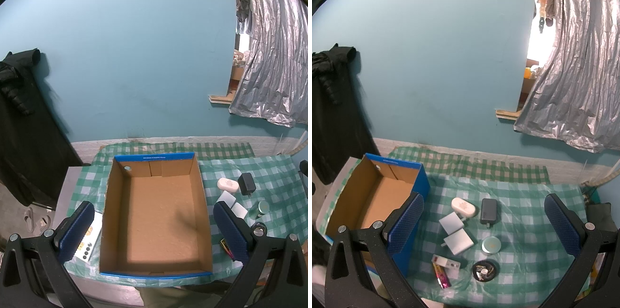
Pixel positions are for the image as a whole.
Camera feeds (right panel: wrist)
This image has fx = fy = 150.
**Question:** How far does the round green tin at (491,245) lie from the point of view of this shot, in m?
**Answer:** Approximately 0.28 m

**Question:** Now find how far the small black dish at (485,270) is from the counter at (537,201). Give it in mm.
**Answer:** Approximately 267 mm

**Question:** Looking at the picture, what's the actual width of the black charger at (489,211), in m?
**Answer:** Approximately 0.05 m

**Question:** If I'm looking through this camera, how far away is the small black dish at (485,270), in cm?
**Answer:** Approximately 25 cm

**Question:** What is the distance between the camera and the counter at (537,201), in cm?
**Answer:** Approximately 43 cm

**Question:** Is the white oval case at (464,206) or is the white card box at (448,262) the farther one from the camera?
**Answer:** The white oval case

